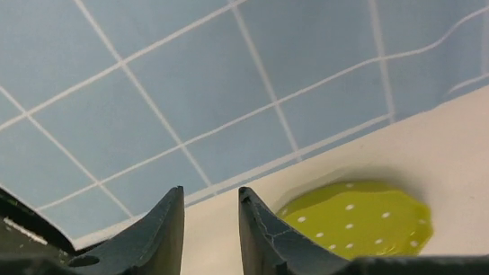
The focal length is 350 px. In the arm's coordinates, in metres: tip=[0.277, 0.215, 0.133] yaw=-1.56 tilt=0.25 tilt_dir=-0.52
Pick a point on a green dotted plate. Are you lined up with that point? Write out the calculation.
Green dotted plate: at (362, 217)
Going straight down, the gripper lands at: (189, 69)
Offset right in the image ≈ 0.170 m
Offset up in the image ≈ -0.170 m
Image right, in the arm's axes = (cos(yaw), sin(yaw)) = (cos(-1.56), sin(-1.56)) = (0.011, -1.000)
Image up, in the arm's axes = (-sin(yaw), cos(yaw)) = (1.000, 0.011)
Move = offset right × image right + offset up × image up = 0.170 × (0.011, -1.000) + (-0.170) × (1.000, 0.011) = (-0.168, -0.172) m
Target = tip + move = (0.277, 0.215) + (-0.168, -0.172) = (0.109, 0.043) m
Length of the move = √((-0.168)² + (-0.172)²) = 0.240 m
Lined up (within 0.02 m)? 0.240 ≥ 0.02, so no
